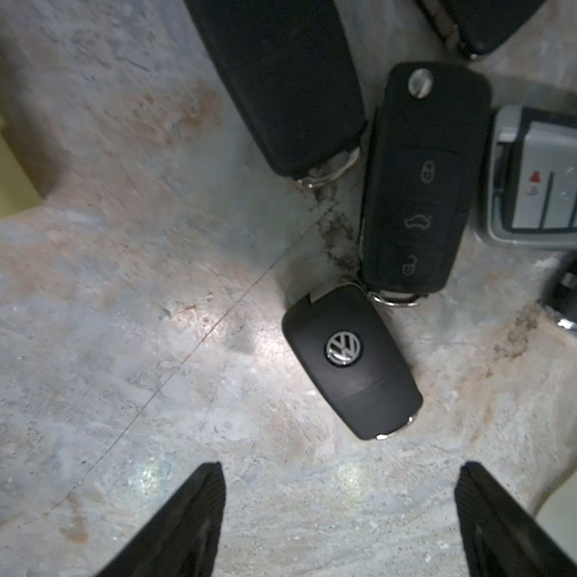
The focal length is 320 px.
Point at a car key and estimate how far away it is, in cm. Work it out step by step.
Position in the image: (277, 49)
Edges: (233, 101), (348, 50)
Apparent size = √((348 − 233)² + (101 − 50)²) = 126 px
Actual size ≈ 3.3 cm
Distance from the camera = focal length × actual size / apparent size = 320 × 3.3 / 126 = 8.4 cm
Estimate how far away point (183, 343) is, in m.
0.124
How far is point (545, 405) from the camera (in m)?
0.158
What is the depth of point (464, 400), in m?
0.151
